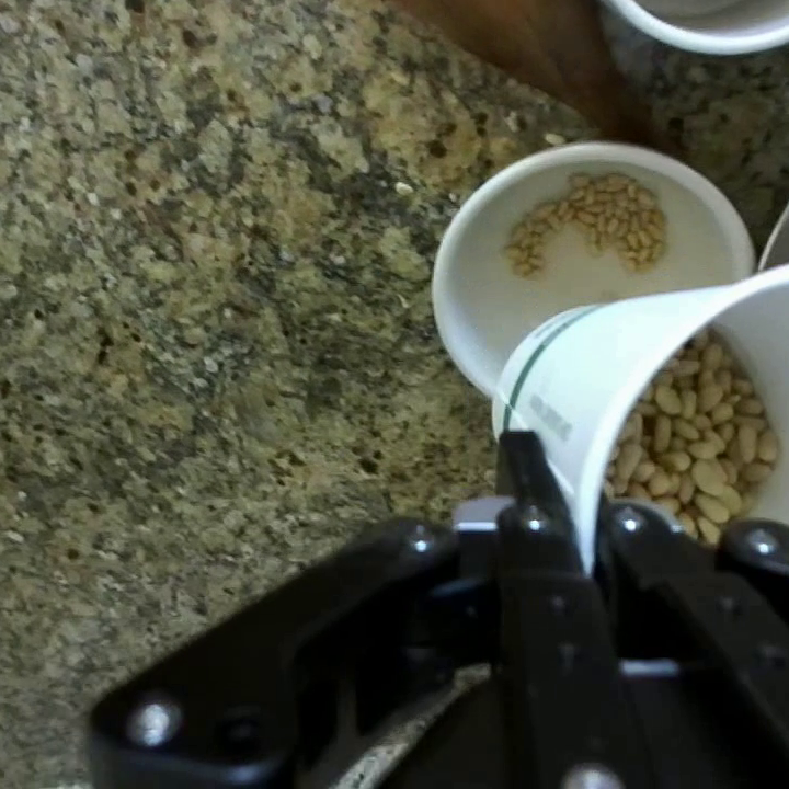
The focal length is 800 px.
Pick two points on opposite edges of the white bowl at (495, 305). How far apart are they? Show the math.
Physical size ≈ 12.1 cm
Edge pixels: (434, 311), (710, 182)
Size in the image = sqrt((710 - 434)^2 + (311 - 182)^2) = 305 px
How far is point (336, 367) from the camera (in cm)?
46.1
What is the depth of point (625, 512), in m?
0.130
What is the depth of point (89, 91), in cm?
40.2
